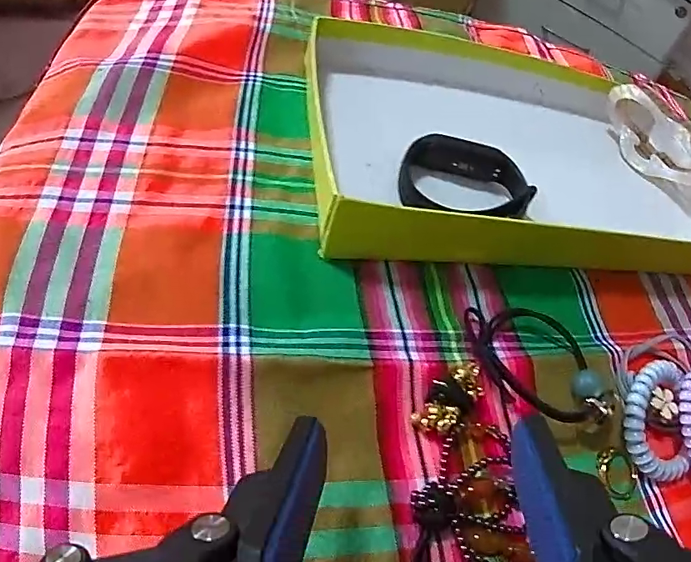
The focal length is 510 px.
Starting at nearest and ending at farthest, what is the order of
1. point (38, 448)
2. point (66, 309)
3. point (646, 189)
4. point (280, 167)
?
point (38, 448)
point (66, 309)
point (280, 167)
point (646, 189)

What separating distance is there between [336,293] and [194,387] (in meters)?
0.07

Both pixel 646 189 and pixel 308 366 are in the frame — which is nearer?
pixel 308 366

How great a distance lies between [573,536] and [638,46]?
38.48 inches

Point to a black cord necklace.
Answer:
(533,366)

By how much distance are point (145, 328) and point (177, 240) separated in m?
0.04

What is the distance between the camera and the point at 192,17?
0.936 feet

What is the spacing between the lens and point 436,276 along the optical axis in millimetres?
212

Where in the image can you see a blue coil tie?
(654,424)

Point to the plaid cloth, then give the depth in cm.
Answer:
(133,308), 17.0 cm

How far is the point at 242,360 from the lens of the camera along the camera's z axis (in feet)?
0.55

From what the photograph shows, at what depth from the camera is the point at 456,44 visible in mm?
285

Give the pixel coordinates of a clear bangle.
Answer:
[663,141]

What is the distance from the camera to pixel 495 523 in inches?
5.95

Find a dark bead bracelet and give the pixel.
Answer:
(479,516)

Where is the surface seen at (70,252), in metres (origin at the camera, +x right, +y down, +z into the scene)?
(-0.106, -0.012, 0.177)

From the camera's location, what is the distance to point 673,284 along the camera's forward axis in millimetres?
249

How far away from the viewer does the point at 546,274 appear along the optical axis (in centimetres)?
22.7

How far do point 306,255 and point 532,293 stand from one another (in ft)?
0.33

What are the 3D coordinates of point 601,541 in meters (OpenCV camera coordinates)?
(0.041, 0.044, 0.069)

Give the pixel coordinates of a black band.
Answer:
(467, 174)

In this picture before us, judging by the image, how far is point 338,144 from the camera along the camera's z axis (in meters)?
0.25

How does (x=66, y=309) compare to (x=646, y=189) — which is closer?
(x=66, y=309)
